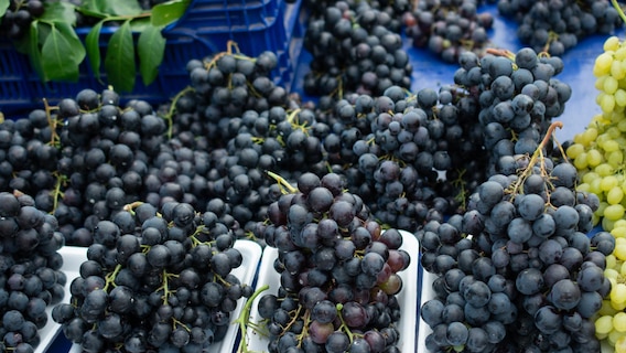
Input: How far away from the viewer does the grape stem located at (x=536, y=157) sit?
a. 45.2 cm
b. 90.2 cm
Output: b
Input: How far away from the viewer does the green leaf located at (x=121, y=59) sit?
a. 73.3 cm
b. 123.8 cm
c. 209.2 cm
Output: b
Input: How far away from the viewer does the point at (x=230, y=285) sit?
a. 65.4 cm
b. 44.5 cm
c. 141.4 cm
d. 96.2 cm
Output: d
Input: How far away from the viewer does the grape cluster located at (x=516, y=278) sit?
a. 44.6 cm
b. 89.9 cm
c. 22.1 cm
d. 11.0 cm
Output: b
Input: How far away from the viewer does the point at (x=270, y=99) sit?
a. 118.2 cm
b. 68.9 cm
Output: a
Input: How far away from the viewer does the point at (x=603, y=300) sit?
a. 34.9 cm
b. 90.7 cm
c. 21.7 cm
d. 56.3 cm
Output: b
